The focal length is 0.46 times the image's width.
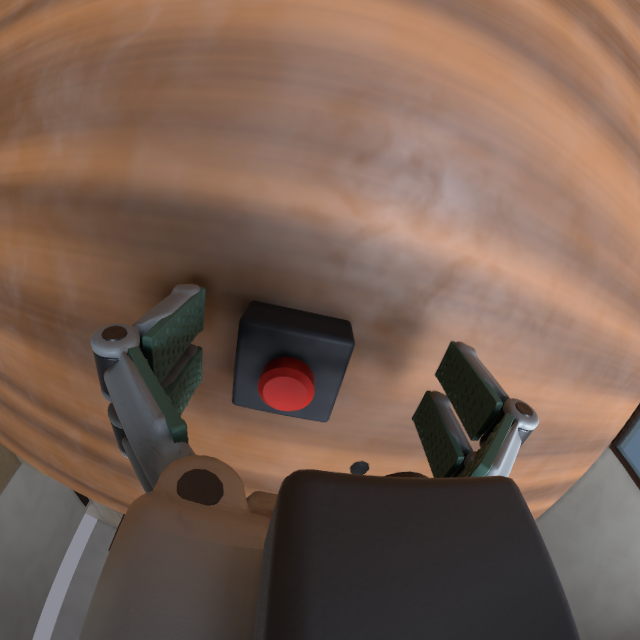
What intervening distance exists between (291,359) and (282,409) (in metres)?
0.026

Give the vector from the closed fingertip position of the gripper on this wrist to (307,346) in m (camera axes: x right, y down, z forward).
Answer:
(-0.007, -0.007, 0.008)

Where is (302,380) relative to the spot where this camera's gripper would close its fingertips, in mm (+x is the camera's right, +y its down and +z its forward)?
(-9, 8, 2)

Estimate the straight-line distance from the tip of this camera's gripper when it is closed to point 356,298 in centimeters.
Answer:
4.4

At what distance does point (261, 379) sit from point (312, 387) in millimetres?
25

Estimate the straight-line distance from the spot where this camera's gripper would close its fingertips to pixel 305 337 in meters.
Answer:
0.015

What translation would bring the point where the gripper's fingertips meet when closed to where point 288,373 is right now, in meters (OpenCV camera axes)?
(-0.015, 0.005, 0.000)

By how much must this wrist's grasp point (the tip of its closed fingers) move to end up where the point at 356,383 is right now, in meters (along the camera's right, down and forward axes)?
(0.022, 0.021, 0.050)

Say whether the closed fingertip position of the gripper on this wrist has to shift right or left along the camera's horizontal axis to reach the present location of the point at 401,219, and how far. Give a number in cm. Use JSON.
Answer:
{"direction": "right", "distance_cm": 4.1}

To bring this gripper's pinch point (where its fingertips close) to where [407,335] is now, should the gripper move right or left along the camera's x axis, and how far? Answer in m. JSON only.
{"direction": "right", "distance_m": 0.051}

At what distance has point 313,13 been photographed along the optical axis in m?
0.091

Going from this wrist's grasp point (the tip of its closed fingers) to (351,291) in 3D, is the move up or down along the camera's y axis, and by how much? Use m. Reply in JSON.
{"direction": "up", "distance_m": 0.035}

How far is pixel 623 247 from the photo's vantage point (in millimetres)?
137

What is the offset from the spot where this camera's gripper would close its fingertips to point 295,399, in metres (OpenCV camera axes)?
(-0.013, 0.019, 0.006)

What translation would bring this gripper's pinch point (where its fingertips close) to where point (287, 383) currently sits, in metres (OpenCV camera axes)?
(-0.016, 0.010, 0.001)

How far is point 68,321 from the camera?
0.166 m

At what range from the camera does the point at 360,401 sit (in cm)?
19.1

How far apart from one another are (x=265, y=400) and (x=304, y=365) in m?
0.026

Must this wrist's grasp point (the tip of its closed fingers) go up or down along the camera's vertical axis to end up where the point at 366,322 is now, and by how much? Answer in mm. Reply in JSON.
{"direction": "up", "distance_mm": 18}

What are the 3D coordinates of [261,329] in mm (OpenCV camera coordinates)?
(-28, 5, 138)
